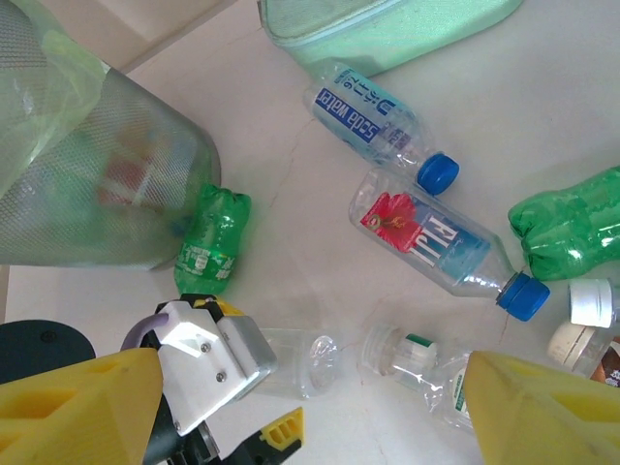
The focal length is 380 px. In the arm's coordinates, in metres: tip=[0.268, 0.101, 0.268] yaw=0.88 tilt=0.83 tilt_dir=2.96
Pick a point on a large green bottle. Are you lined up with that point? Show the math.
Large green bottle: at (567, 228)
Spot straight below the gripper: (459, 336)
Error right in the picture ≈ 0.079 m
Error up in the picture ≈ 0.071 m
Picture right, in the arm's axes = (cos(yaw), sin(yaw)) = (cos(0.88), sin(0.88)) = (0.637, 0.771)
Picture up, in the arm's axes = (-sin(yaw), cos(yaw)) = (-0.771, 0.637)
Move = error right · picture right + error up · picture up = 0.079 · (0.637, 0.771) + 0.071 · (-0.771, 0.637) = (-0.004, 0.106) m
New position = tip + move = (0.268, 0.101) + (-0.004, 0.106) = (0.264, 0.207) m
Distance to move = √((-0.004)² + 0.106²) = 0.106 m
Lined up (within 0.02 m)? 0.106 ≥ 0.02, so no
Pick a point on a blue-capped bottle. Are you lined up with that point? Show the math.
Blue-capped bottle: at (366, 116)
Spot straight below the gripper: (459, 336)
Error right in the picture ≈ -0.052 m
Error up in the picture ≈ 0.183 m
Picture right, in the arm's axes = (cos(yaw), sin(yaw)) = (cos(0.88), sin(0.88)) = (0.637, 0.771)
Picture up, in the arm's axes = (-sin(yaw), cos(yaw)) = (-0.771, 0.637)
Move = error right · picture right + error up · picture up = -0.052 · (0.637, 0.771) + 0.183 · (-0.771, 0.637) = (-0.174, 0.076) m
New position = tip + move = (0.268, 0.101) + (-0.174, 0.076) = (0.094, 0.177) m
Distance to move = √((-0.174)² + 0.076²) = 0.190 m
Lined up (within 0.02 m)? 0.190 ≥ 0.02, so no
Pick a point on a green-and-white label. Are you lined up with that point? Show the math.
Green-and-white label: at (197, 261)
Spot straight below the gripper: (459, 336)
Error right in the picture ≈ -0.240 m
Error up in the picture ≈ 0.073 m
Picture right, in the arm's axes = (cos(yaw), sin(yaw)) = (cos(0.88), sin(0.88)) = (0.637, 0.771)
Picture up, in the arm's axes = (-sin(yaw), cos(yaw)) = (-0.771, 0.637)
Move = error right · picture right + error up · picture up = -0.240 · (0.637, 0.771) + 0.073 · (-0.771, 0.637) = (-0.209, -0.139) m
New position = tip + move = (0.268, 0.101) + (-0.209, -0.139) = (0.059, -0.038) m
Distance to move = √((-0.209)² + (-0.139)²) = 0.251 m
Lined up (within 0.02 m)? 0.251 ≥ 0.02, so no
